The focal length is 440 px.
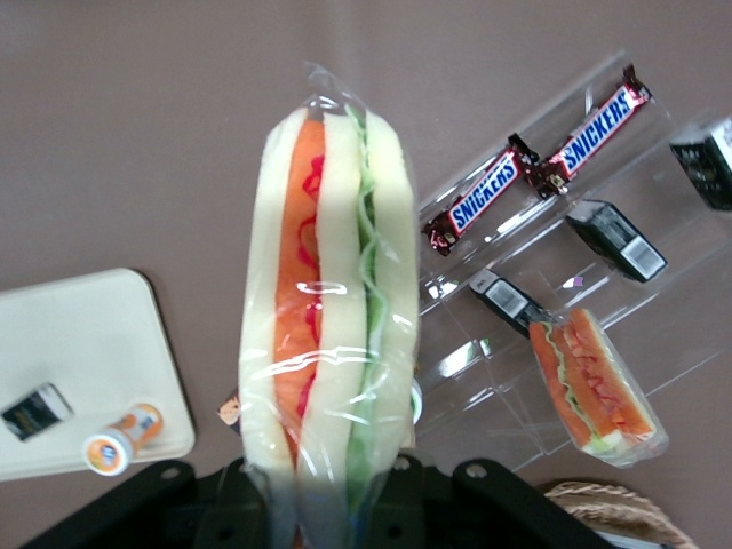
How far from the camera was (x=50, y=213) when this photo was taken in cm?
56.4

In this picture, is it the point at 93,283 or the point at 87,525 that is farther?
the point at 93,283

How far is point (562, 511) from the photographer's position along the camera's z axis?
0.317ft

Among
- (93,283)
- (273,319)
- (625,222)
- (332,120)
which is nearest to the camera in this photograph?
(273,319)

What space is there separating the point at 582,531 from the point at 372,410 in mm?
54

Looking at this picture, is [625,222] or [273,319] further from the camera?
[625,222]

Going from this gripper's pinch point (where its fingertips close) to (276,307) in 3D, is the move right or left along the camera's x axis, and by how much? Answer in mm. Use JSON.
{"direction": "left", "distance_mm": 18}

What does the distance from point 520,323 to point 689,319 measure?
0.881 feet

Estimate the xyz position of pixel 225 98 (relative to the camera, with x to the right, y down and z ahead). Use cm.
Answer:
(-16.9, -20.5, 51.0)

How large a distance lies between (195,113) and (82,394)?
16.41 inches

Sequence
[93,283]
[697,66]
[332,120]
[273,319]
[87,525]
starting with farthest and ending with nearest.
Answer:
1. [93,283]
2. [697,66]
3. [332,120]
4. [273,319]
5. [87,525]

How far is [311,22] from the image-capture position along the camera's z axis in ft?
1.59

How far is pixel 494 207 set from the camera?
0.49 meters

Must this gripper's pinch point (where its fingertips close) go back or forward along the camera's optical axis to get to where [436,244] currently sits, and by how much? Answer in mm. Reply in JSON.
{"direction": "forward", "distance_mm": 322}

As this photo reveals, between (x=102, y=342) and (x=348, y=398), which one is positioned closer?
(x=348, y=398)

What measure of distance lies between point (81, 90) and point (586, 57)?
58.1 centimetres

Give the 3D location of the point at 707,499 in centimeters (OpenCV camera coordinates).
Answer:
(41.4, 27.6, 53.8)

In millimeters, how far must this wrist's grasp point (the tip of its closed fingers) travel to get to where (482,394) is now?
426

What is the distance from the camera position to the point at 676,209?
47.6cm

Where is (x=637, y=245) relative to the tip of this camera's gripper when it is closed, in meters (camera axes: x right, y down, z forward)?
(0.226, -0.077, 0.200)

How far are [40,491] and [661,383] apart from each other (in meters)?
0.87

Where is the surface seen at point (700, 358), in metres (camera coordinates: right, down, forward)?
(0.383, 0.097, 0.506)

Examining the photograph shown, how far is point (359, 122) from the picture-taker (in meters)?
0.15

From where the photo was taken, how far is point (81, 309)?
58.4 cm

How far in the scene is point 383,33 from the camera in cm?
47.7

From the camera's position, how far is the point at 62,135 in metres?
0.54

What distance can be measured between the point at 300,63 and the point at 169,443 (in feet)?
1.72
